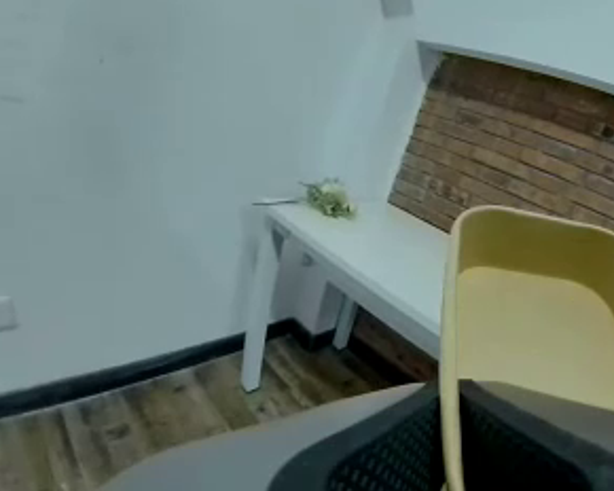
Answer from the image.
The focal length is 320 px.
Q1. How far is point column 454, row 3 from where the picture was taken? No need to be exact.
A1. ~87 cm

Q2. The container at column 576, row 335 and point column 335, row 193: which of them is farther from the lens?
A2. point column 335, row 193

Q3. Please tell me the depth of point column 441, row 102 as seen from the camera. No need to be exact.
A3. ~110 cm

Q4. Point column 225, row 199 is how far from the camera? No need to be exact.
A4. ~111 cm

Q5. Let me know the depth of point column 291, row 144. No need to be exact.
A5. ~114 cm

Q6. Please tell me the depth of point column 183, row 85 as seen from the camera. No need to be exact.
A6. ~87 cm

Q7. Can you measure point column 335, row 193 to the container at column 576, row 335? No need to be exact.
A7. ~88 cm

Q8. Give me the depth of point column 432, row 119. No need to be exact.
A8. ~114 cm

